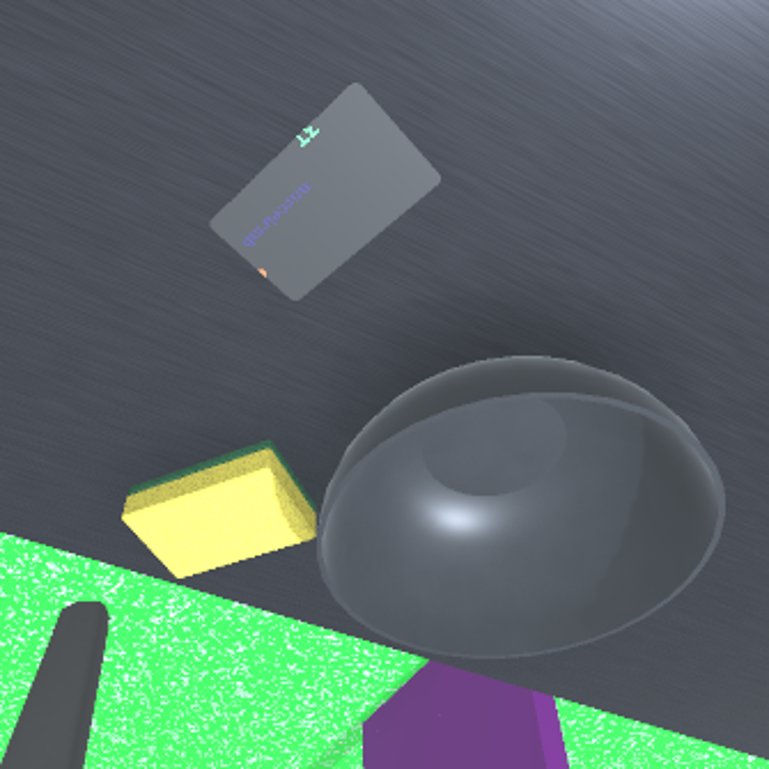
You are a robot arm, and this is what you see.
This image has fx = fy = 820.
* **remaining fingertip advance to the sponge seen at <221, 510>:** 0.233 meters.
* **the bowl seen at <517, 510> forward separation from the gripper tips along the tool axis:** 0.245 meters.
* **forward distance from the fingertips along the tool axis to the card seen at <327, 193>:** 0.259 meters.
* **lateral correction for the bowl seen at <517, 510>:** Right.
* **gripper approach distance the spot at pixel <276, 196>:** 0.259 meters.
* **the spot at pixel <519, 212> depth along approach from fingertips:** 0.257 meters.
